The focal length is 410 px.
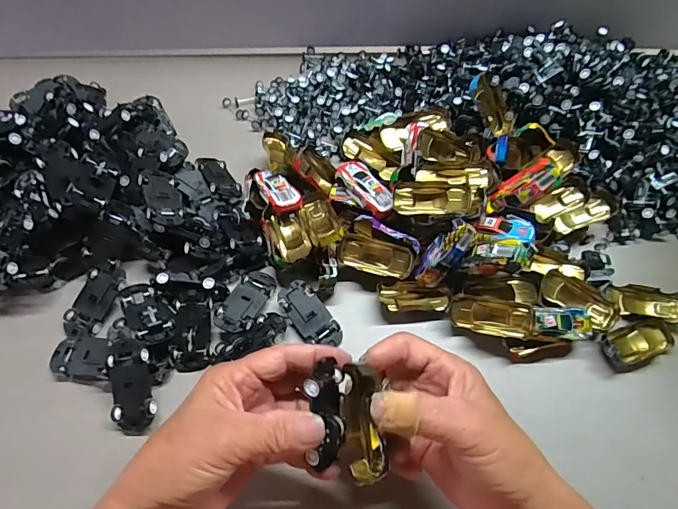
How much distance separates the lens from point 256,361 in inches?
10.04

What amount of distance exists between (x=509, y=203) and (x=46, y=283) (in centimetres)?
39.9

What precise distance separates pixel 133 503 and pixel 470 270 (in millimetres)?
277

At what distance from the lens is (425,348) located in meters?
0.259

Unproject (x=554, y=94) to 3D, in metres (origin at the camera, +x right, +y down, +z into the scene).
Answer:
(0.217, -0.162, 0.416)

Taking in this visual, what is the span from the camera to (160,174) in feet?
1.224

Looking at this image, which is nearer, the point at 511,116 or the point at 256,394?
the point at 256,394

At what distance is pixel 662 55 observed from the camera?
469 mm

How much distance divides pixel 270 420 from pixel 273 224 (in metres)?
0.190

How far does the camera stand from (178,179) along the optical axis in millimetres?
399

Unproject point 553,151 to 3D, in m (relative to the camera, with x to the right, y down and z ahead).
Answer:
(0.198, -0.096, 0.382)

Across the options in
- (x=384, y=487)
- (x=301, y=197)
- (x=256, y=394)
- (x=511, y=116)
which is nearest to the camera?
(x=256, y=394)

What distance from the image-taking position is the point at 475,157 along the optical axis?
0.384 m

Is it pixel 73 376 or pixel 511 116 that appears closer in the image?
pixel 73 376

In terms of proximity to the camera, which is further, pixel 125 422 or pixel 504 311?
pixel 504 311

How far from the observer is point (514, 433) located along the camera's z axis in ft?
0.753

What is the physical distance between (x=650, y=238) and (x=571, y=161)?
0.122m

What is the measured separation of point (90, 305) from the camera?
345mm

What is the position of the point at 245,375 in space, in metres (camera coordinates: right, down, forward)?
(-0.056, 0.073, 0.249)

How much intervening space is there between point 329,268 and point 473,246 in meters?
0.123

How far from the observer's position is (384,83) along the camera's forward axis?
0.484 m

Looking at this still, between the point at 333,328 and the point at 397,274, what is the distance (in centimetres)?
7.2

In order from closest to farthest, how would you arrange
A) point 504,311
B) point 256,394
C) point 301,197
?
point 256,394
point 504,311
point 301,197
